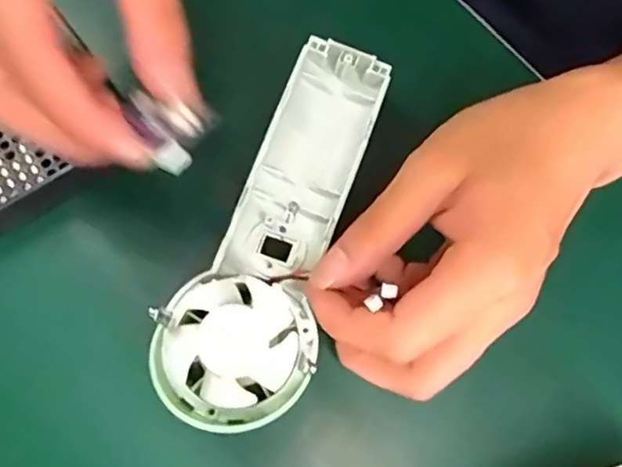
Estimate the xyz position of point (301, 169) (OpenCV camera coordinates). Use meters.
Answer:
(-0.004, -0.030, 0.276)

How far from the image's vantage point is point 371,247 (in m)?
0.230

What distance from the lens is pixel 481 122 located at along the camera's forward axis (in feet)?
0.776

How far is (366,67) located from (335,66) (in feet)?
0.047

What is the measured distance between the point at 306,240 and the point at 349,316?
5.1 centimetres

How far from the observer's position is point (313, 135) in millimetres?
280

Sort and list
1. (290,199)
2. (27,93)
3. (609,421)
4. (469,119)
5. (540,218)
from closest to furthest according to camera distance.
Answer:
(27,93)
(540,218)
(469,119)
(290,199)
(609,421)

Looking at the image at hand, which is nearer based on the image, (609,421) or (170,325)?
(170,325)

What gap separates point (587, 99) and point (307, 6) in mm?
183

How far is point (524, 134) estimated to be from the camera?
0.734 ft

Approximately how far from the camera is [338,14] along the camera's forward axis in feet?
1.168

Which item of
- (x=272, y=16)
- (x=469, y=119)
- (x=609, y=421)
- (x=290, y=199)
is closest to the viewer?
(x=469, y=119)

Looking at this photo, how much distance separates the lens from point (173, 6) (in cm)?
20.8

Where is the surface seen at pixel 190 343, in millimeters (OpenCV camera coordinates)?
(-45, 41, 224)

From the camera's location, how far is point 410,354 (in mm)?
212

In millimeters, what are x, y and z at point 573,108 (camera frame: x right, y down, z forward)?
(102, -49, 233)

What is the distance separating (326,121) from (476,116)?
0.073 metres

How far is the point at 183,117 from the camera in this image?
0.203m

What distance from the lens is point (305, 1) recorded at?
0.354 m

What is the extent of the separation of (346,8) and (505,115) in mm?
158

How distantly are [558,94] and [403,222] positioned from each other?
8.3 centimetres

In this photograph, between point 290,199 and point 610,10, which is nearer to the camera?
point 290,199

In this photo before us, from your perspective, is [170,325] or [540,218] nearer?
[540,218]
